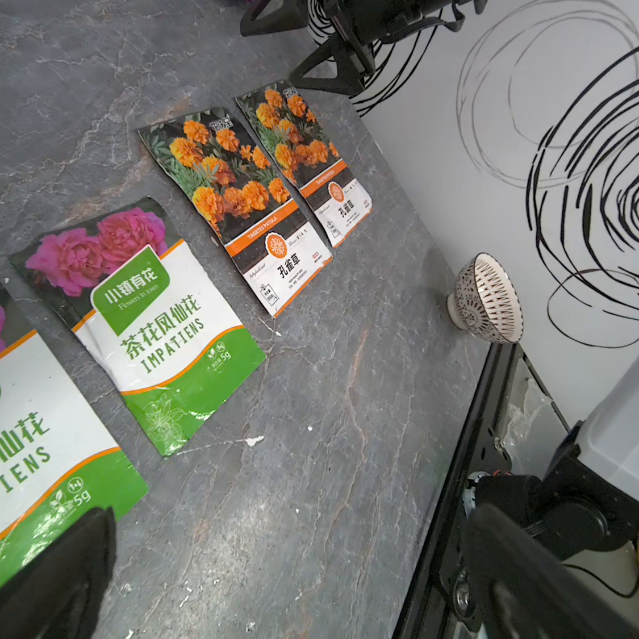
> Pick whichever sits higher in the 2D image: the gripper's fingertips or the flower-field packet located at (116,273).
the flower-field packet located at (116,273)
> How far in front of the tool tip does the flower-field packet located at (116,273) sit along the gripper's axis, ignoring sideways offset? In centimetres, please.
17.0 centimetres
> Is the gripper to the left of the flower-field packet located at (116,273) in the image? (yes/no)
no
